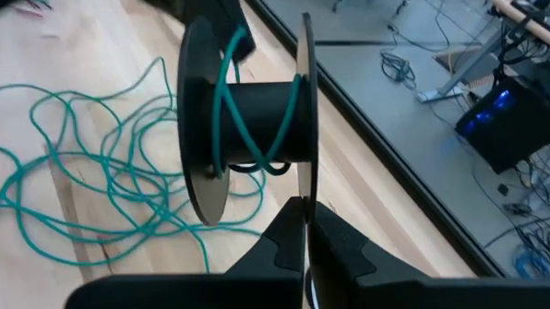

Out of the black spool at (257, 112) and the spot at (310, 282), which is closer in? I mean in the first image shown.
The nearer one is the black spool at (257, 112).

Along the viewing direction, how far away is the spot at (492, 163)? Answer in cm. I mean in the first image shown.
It's 207.4 cm away.

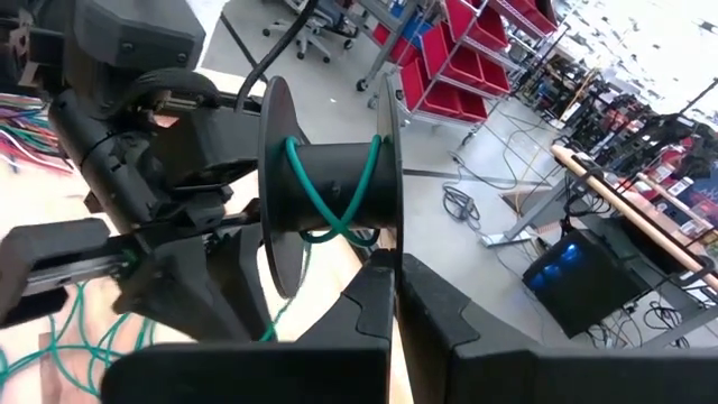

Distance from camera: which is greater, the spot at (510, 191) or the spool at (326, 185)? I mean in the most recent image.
The spot at (510, 191), it's more distant.

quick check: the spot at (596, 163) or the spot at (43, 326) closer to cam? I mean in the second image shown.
That's the spot at (43, 326).

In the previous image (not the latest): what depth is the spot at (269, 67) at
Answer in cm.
About 46.2 cm.

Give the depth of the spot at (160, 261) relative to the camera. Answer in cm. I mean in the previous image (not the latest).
About 23.5 cm from the camera.

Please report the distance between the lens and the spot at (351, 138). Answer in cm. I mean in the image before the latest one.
The camera is 42.4 cm from the spot at (351, 138).

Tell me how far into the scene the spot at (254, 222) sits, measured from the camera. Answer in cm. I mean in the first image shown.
Roughly 28.6 cm from the viewpoint.

